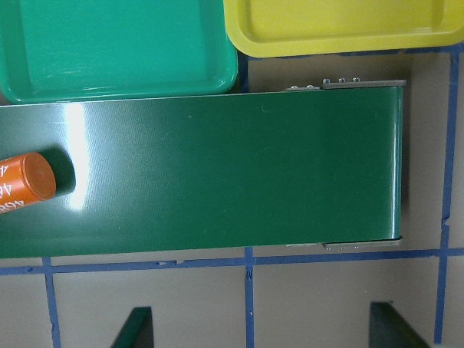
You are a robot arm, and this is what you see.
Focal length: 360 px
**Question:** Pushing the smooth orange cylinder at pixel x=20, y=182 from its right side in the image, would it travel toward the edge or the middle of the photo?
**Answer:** The edge.

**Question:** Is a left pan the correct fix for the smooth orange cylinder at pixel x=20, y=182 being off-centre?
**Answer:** Yes.

